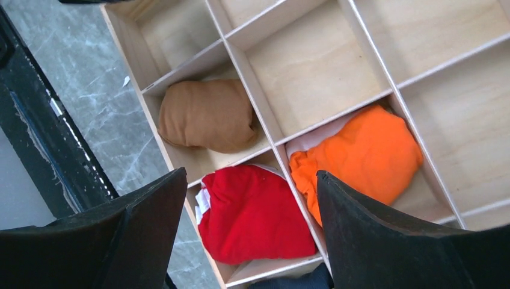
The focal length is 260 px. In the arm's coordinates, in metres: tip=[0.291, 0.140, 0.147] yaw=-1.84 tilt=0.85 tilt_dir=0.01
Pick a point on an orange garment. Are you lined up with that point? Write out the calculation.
Orange garment: at (370, 156)
Spot straight below the gripper: (285, 157)
Error right in the picture: about 0.072 m
Error up in the picture: about 0.004 m
Picture right, in the arm's axes = (cos(yaw), sin(yaw)) = (cos(-1.84), sin(-1.84)) = (-0.266, -0.964)
Picture up, in the arm's axes = (-sin(yaw), cos(yaw)) = (0.964, -0.266)
Move = error right * picture right + error up * picture up = 0.072 * (-0.266, -0.964) + 0.004 * (0.964, -0.266) = (-0.015, -0.070) m
Target = tip + move = (0.291, 0.140) + (-0.015, -0.070) = (0.276, 0.070) m
Distance to move = sqrt((-0.015)^2 + (-0.070)^2) = 0.072 m
Lined up (within 0.02 m)? 0.072 >= 0.02, so no
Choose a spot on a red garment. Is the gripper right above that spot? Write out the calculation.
Red garment: at (252, 226)
Spot straight below the gripper: (285, 157)
Error right in the picture: about -0.027 m
Error up in the picture: about -0.063 m
Picture right, in the arm's axes = (cos(yaw), sin(yaw)) = (cos(-1.84), sin(-1.84)) = (-0.266, -0.964)
Picture up, in the arm's axes = (-sin(yaw), cos(yaw)) = (0.964, -0.266)
Move = error right * picture right + error up * picture up = -0.027 * (-0.266, -0.964) + (-0.063) * (0.964, -0.266) = (-0.054, 0.043) m
Target = tip + move = (0.291, 0.140) + (-0.054, 0.043) = (0.237, 0.183) m
Distance to move = sqrt((-0.054)^2 + 0.043^2) = 0.069 m
Lined up (within 0.02 m)? 0.069 >= 0.02, so no
